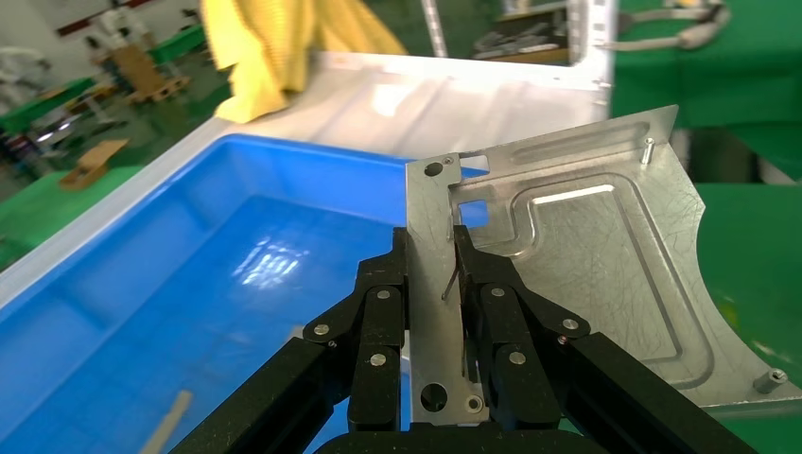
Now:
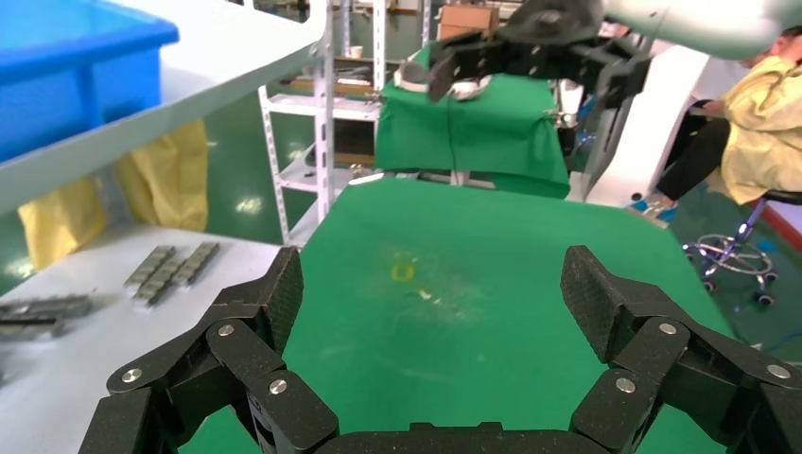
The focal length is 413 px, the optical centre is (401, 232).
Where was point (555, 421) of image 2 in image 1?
out of view
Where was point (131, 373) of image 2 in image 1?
on the gripper
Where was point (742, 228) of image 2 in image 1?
out of view
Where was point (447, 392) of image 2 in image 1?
out of view
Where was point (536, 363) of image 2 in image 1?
out of view
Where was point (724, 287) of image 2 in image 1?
out of view
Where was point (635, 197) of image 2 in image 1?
out of view
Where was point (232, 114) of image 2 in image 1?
hidden
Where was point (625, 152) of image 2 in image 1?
out of view
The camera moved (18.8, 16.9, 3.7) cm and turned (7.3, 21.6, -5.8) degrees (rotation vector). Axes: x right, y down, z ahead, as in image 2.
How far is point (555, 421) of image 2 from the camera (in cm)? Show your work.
Same point in image 1: out of view, so can't triangulate
Depth ≈ 42.9 cm
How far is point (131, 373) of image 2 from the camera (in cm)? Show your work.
Same point in image 1: it moves with the camera, so can't triangulate
Depth ≈ 9.4 cm
